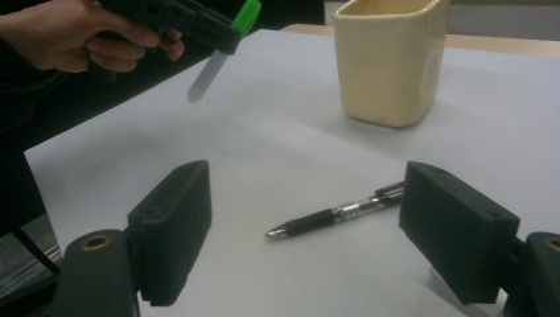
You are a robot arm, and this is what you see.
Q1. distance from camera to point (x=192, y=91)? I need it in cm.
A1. 29.1 centimetres

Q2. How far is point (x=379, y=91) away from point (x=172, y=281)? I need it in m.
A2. 0.250 metres

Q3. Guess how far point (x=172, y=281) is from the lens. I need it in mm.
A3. 69 millimetres

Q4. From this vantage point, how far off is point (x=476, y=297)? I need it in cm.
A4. 7.2 centimetres

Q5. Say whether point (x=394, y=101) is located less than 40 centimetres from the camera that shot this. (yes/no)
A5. Yes

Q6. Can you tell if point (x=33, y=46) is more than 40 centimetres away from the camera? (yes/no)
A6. No

